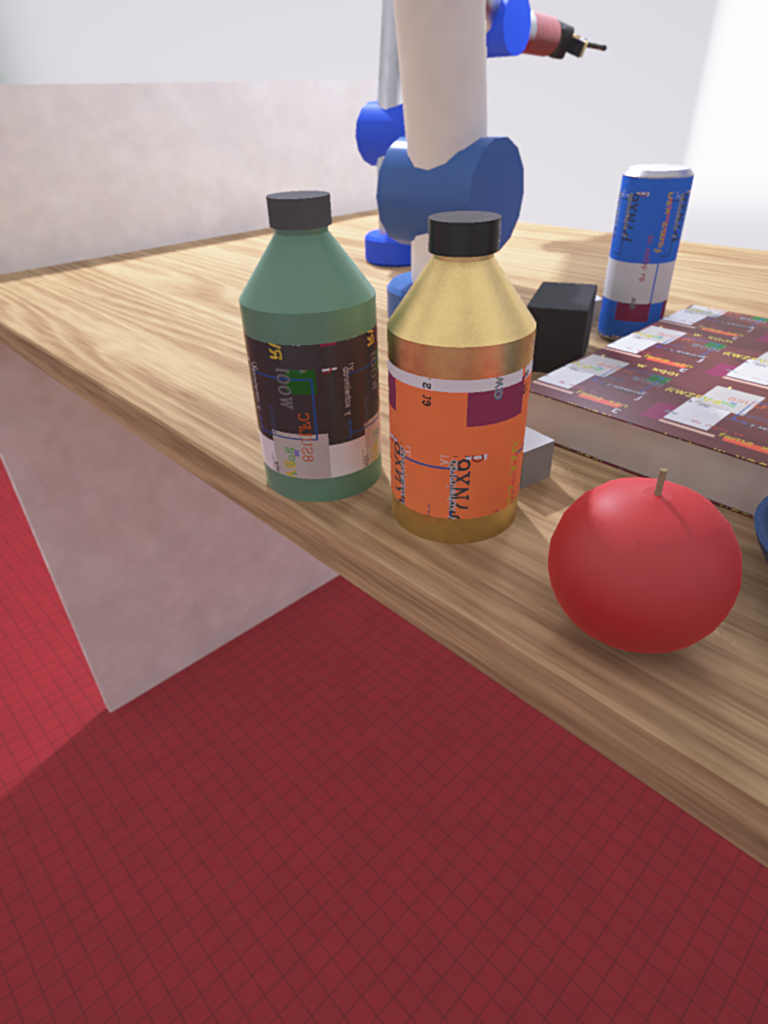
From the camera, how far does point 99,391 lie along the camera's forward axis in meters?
0.51

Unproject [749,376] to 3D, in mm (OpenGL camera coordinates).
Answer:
(234, 87, -397)

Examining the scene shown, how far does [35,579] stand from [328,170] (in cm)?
125.6

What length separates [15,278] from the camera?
0.83 metres

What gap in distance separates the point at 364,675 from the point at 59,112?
3.586 feet

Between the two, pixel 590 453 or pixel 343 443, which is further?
pixel 590 453

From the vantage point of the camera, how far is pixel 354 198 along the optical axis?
3.954 ft

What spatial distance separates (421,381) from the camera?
10.54 inches

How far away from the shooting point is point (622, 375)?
1.326 feet

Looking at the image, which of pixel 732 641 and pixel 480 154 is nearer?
pixel 732 641

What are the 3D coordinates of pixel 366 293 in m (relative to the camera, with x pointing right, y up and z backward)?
(-0.009, 0.107, -0.304)

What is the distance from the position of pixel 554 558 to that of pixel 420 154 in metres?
0.43

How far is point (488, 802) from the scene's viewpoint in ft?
3.57

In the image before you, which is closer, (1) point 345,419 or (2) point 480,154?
(1) point 345,419

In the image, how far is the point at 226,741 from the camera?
1.21m

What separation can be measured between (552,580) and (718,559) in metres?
0.06

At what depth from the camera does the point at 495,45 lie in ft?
2.71
